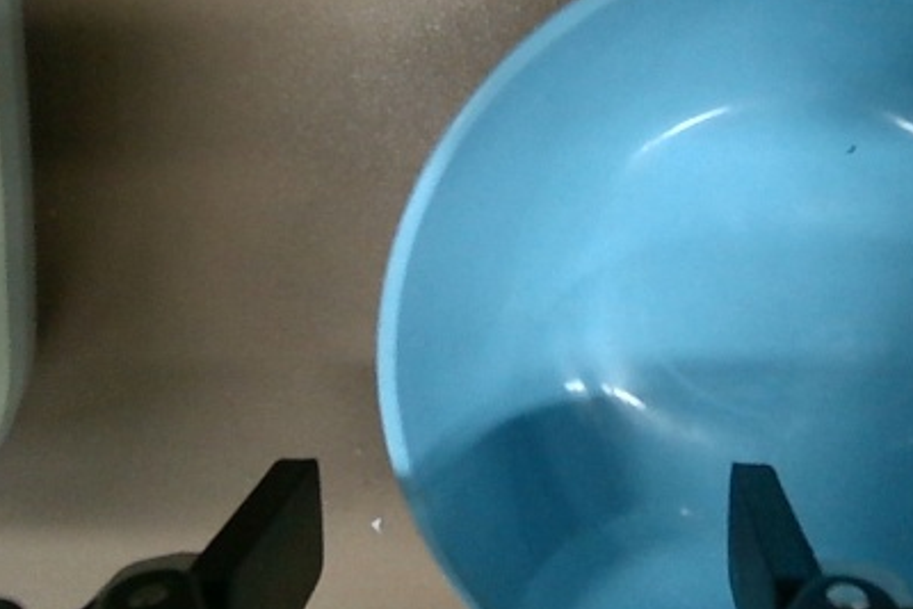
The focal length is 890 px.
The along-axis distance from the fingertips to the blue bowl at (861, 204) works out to 1.5 centimeters.
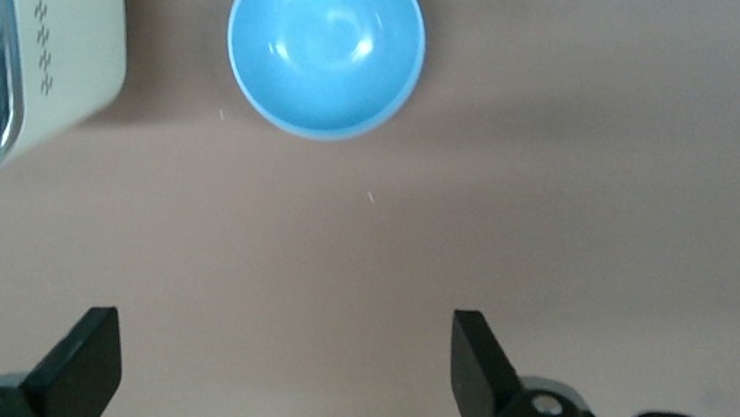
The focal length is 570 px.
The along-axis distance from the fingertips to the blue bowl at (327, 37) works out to 28.1 centimeters.
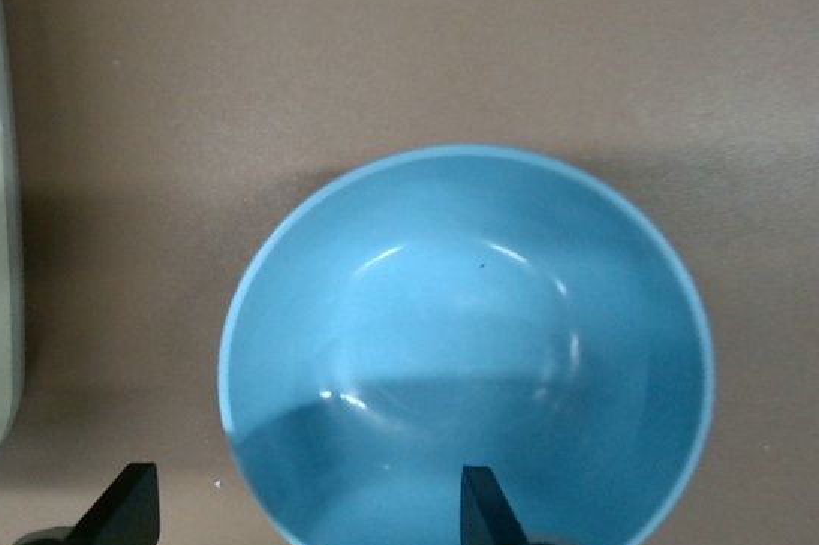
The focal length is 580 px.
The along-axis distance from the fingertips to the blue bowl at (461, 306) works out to 4.7 centimeters.
